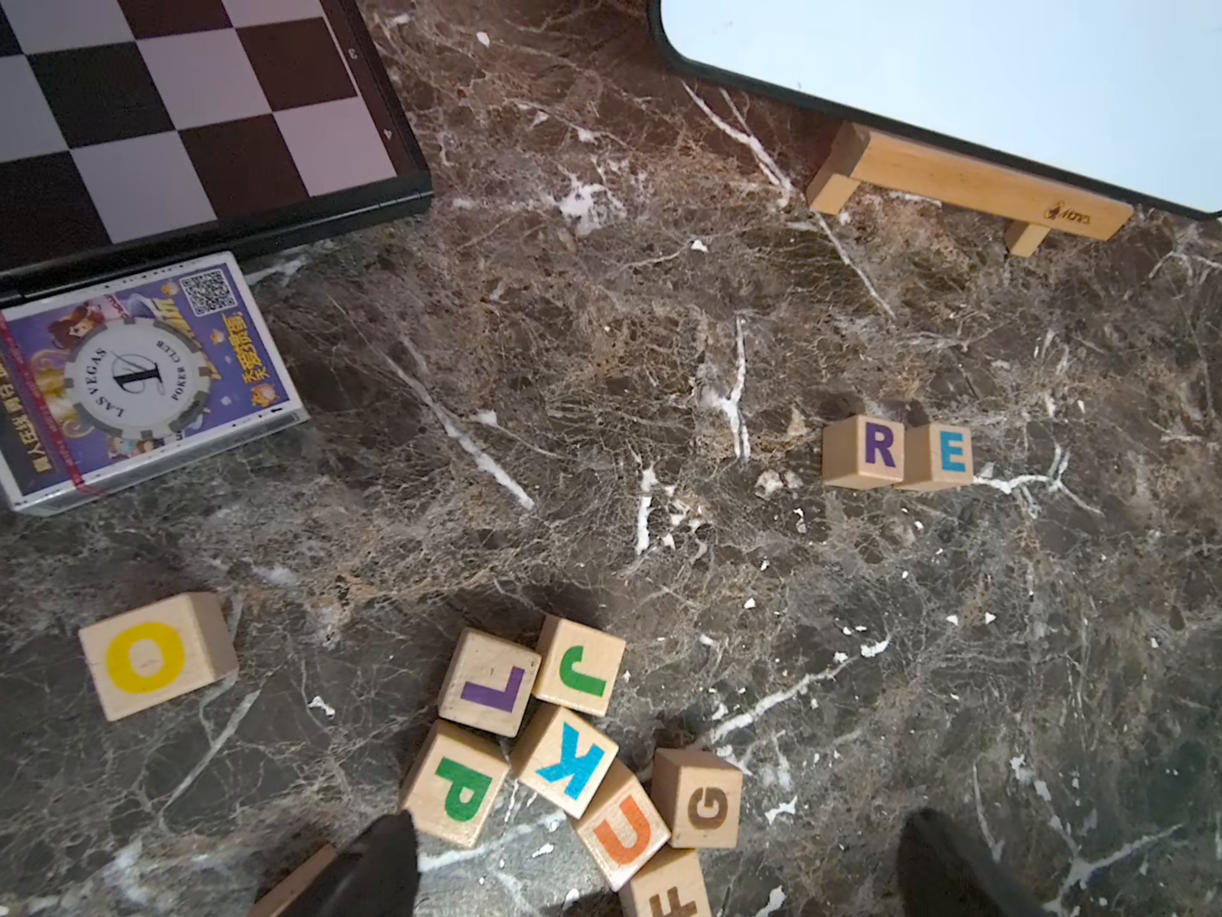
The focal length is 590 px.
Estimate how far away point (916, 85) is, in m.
0.284
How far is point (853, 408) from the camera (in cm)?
33.1
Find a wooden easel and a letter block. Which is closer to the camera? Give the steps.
Wooden easel: pixel (870, 157), depth ≈ 28.5 cm
Letter block: pixel (163, 649), depth ≈ 18.6 cm
Depths: 18.6 < 28.5
Closer: letter block
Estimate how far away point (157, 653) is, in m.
0.186
